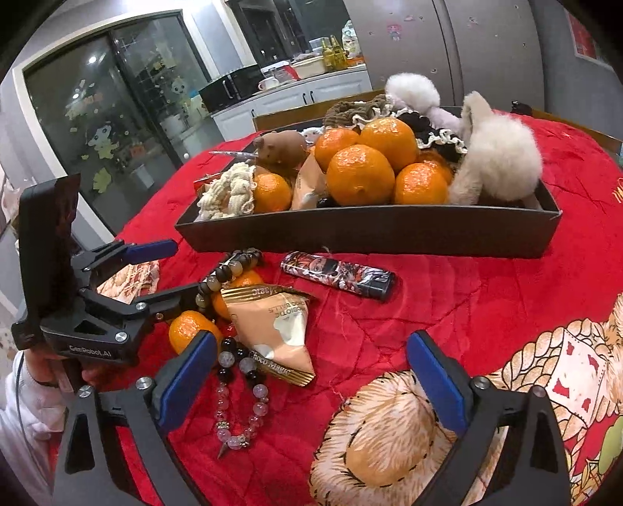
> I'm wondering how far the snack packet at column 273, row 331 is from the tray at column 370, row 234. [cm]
approximately 8.2 cm
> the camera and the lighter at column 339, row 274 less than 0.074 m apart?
no
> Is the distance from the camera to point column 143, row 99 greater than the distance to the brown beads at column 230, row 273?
yes
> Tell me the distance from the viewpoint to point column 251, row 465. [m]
approximately 0.089 m
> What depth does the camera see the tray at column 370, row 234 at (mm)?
approximately 144 mm
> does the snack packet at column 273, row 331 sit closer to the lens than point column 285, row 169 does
yes
